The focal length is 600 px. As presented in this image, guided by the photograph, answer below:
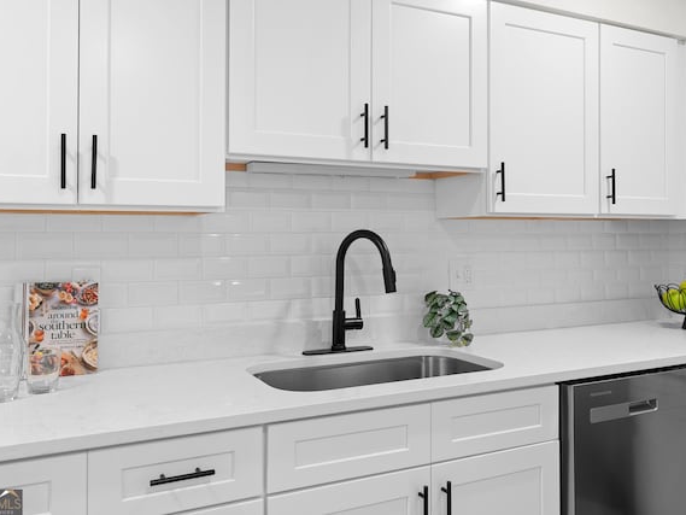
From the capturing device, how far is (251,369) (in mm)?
1915

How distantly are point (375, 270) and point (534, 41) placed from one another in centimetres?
105

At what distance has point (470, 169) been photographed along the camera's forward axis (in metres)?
2.15

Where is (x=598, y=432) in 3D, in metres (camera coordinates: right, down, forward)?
(0.79, 0.54, 1.86)

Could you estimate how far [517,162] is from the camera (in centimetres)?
222

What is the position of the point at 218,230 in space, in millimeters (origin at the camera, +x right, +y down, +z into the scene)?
(-431, -92, 2056)

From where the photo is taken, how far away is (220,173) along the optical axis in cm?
171

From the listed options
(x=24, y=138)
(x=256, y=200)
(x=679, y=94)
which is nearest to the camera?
(x=24, y=138)

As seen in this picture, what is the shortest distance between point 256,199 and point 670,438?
1629mm

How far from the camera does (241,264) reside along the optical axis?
6.87 ft

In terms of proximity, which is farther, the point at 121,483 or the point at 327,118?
the point at 327,118

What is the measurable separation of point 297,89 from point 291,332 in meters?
0.86

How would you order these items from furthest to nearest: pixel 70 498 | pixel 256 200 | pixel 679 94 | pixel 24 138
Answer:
1. pixel 679 94
2. pixel 256 200
3. pixel 24 138
4. pixel 70 498

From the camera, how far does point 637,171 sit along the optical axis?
8.24 ft

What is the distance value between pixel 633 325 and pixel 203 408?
7.25 ft

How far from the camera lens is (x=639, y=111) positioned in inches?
99.3

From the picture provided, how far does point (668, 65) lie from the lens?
260 cm

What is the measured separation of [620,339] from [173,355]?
1731 mm

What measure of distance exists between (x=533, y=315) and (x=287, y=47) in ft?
5.25

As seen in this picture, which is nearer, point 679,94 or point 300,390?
point 300,390

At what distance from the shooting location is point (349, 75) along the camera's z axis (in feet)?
6.25

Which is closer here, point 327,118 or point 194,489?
point 194,489

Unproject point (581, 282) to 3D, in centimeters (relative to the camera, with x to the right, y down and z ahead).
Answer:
(112, 12, 282)
